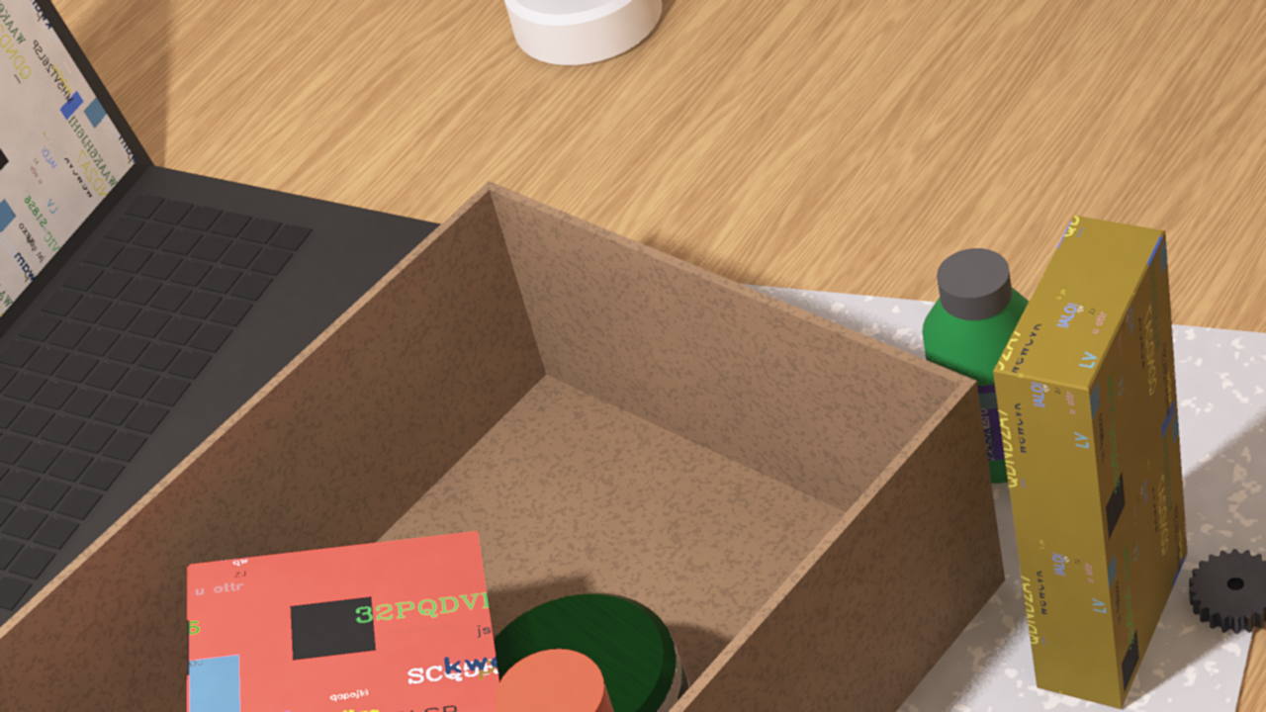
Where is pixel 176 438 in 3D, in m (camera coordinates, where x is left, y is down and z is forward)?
(0.217, 0.039, 1.226)

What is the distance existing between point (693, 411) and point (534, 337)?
0.096m

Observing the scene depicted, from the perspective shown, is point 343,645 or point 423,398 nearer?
point 343,645

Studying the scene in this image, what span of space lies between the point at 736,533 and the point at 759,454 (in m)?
0.038

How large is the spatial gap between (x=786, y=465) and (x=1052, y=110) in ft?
0.910

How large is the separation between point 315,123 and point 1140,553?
583 millimetres

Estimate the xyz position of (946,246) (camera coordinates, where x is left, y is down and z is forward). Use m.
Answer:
(-0.150, -0.052, 1.235)

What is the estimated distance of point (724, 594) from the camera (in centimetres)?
109.9

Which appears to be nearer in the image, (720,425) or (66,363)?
(720,425)

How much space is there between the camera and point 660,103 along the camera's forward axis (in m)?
1.356

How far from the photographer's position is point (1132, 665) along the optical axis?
3.356 ft

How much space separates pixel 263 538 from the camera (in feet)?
3.610

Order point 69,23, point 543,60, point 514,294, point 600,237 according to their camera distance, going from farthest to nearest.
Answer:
point 69,23
point 543,60
point 514,294
point 600,237

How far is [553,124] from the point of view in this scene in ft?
4.464

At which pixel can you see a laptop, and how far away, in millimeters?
[136, 300], 1303 millimeters

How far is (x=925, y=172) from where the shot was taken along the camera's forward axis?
1.276m

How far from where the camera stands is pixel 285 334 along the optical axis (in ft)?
4.147

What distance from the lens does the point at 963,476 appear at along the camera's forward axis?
40.01 inches
